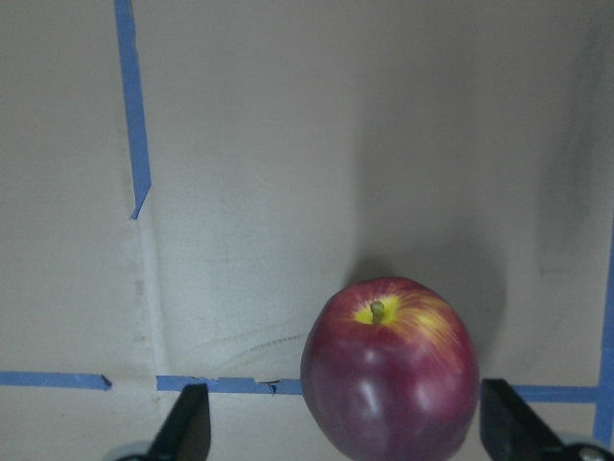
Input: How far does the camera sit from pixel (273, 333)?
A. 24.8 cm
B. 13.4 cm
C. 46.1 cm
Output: A. 24.8 cm
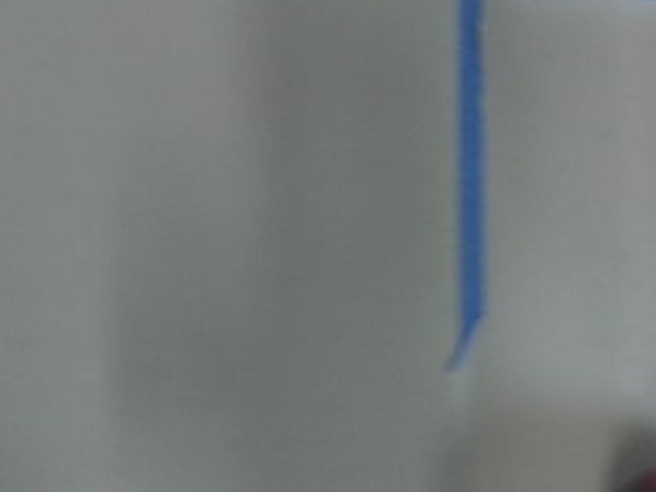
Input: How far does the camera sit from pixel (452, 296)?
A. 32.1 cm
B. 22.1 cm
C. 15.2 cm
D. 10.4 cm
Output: A. 32.1 cm
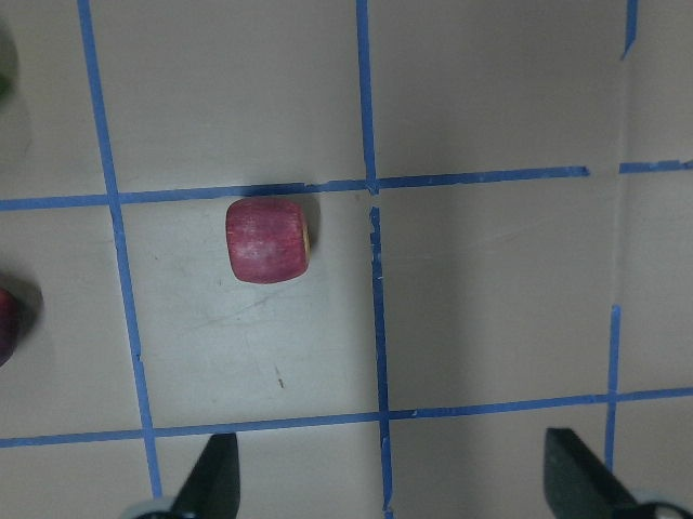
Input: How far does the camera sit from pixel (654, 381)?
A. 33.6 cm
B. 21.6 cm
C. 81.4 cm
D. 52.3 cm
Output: D. 52.3 cm
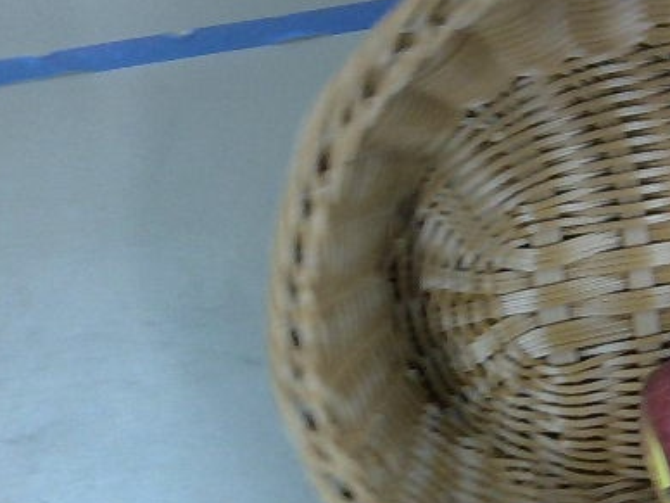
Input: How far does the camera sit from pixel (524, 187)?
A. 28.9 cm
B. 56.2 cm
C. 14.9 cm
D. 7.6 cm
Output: A. 28.9 cm
